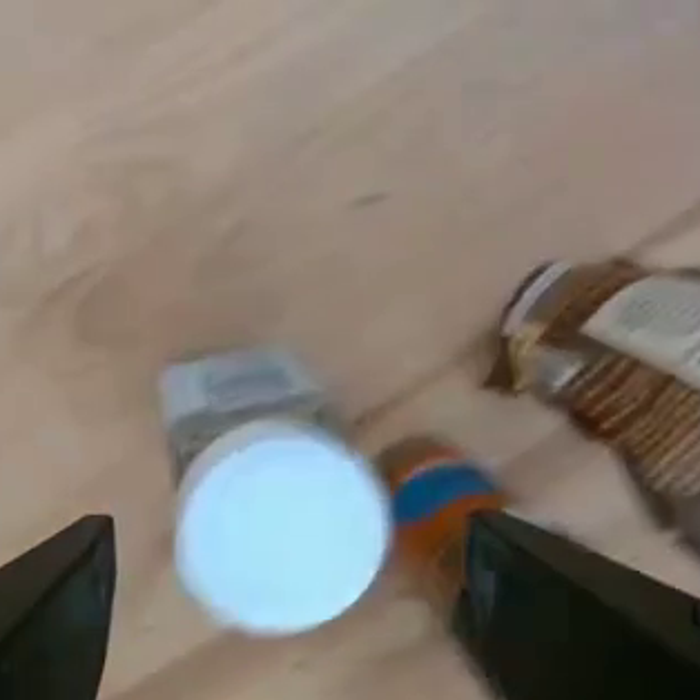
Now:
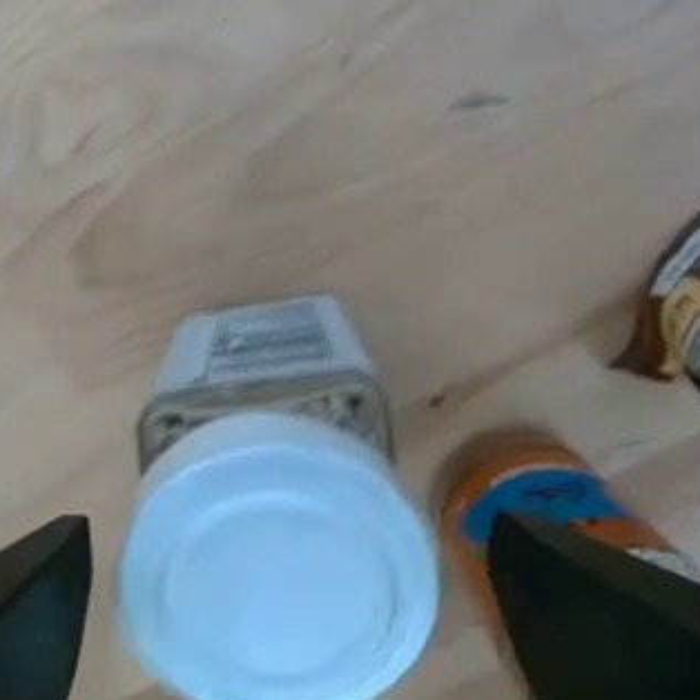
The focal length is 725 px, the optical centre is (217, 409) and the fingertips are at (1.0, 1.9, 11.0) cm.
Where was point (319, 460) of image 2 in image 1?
[307, 449]
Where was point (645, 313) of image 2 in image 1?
[499, 347]
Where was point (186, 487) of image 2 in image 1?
[222, 474]
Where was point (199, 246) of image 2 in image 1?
[172, 311]
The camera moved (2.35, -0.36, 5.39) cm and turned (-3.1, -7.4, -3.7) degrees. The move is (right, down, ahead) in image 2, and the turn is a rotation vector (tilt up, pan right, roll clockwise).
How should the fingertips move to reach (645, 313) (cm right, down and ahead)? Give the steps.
In image 1: (499, 347)
Lens distortion: small, but the parallax is too slight for a reliable depth
Depth by eye ≈ 18.7 cm
Right of the camera ≈ 11.2 cm
Down from the camera ≈ -2.5 cm
From the fingertips = (right, down, depth) - fingertips = (11.2, -2.5, 18.7) - (1.0, 1.9, 11.0) = (10.2, -4.4, 7.7) cm
Between the fingers? no
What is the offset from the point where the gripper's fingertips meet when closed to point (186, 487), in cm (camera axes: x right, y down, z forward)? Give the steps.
In image 1: (222, 474)
Lens distortion: small
Without the rotation = (222, 474) rotated by (3.1, 7.4, 3.7) degrees = (313, 438)
Shift in x = 313 - 186 = 127 px
Pixels from centre = 313 - 217 = 96 px
Depth = (focal length * move right - pixels from centre * move ahead) / shift = (725 * 2.35 - 96 * 5.39) / 127 = (1703.75 - 517.44) / 127 = 1186.31 / 127 = 9.3 cm
Right of the camera = (x - centre x) * depth / focal length = (186 - 217) * 9.3 / 725 = -0.4 cm
Down from the camera = (y - centre y) * depth / focal length = (487 - 409) * 9.3 / 725 = 1.0 cm
From the fingertips = (right, down, depth) - fingertips = (-0.4, 1.0, 9.3) - (1.0, 1.9, 11.0) = (-1.4, -0.9, -1.7) cm
Between the fingers? maybe
